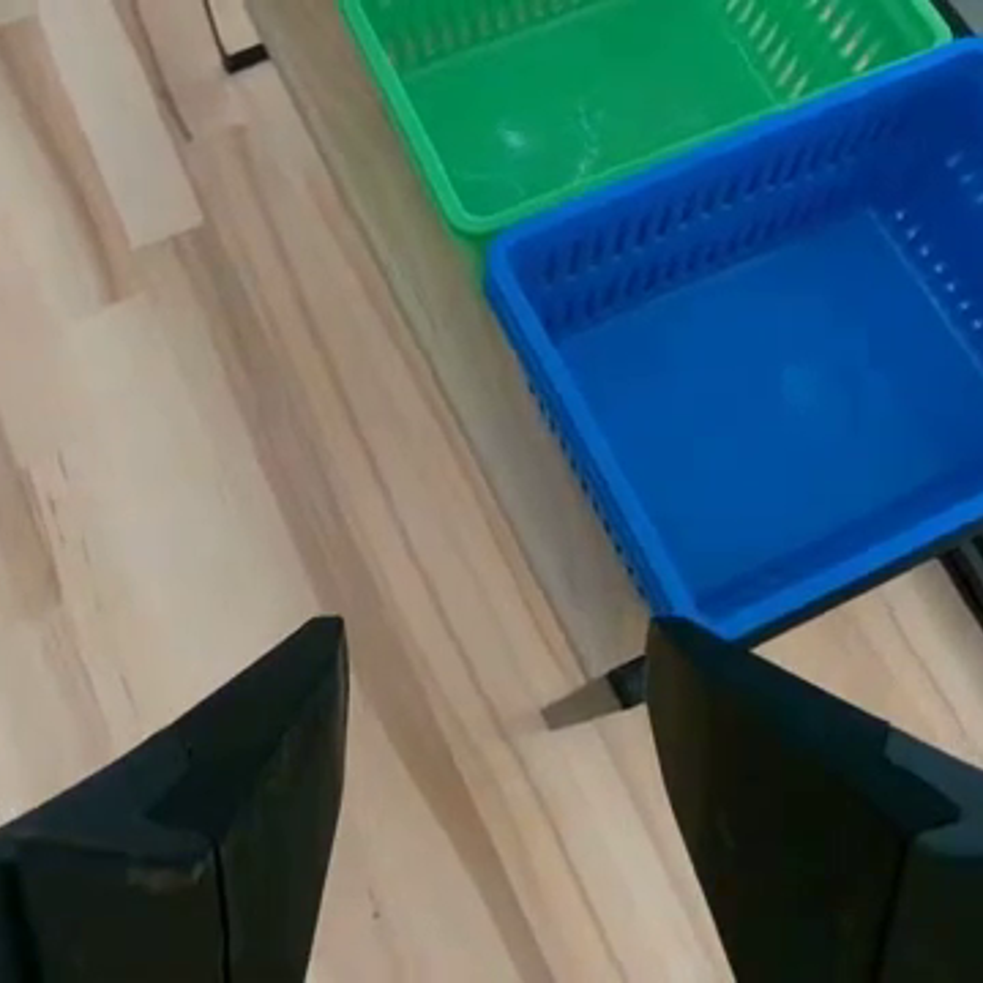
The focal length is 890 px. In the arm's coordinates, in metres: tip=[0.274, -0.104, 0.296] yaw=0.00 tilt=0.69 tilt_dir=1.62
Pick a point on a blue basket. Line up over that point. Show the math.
Blue basket: at (858, 326)
Going straight down, the gripper lands at: (472, 760)
Gap right in the image ≈ 0.119 m
Gap up in the image ≈ 0.123 m
Image right, in the arm's axes = (cos(yaw), sin(yaw)) = (cos(0.00), sin(0.00)) = (1.000, 0.000)
Image up, in the arm's axes = (-sin(yaw), cos(yaw)) = (0.000, 1.000)
Move = gap right · image right + gap up · image up = 0.119 · (1.000, 0.000) + 0.123 · (0.000, 1.000) = (0.119, 0.123) m
Target = tip + move = (0.274, -0.104) + (0.119, 0.123) = (0.393, 0.019) m
Length of the move = √(0.119² + 0.123²) = 0.171 m
Lined up before the move (within 0.02 m)? 0.171 ≥ 0.02, so no
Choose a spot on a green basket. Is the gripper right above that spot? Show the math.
Green basket: at (550, 94)
Going straight down, the gripper lands at: (472, 760)
Gap right in the image ≈ 0.028 m
Gap up in the image ≈ 0.223 m
Image right, in the arm's axes = (cos(yaw), sin(yaw)) = (cos(0.00), sin(0.00)) = (1.000, 0.000)
Image up, in the arm's axes = (-sin(yaw), cos(yaw)) = (0.000, 1.000)
Move = gap right · image right + gap up · image up = 0.028 · (1.000, 0.000) + 0.223 · (0.000, 1.000) = (0.028, 0.223) m
Target = tip + move = (0.274, -0.104) + (0.028, 0.223) = (0.302, 0.119) m
Length of the move = √(0.028² + 0.223²) = 0.225 m
Lined up (within 0.02 m)? 0.225 ≥ 0.02, so no
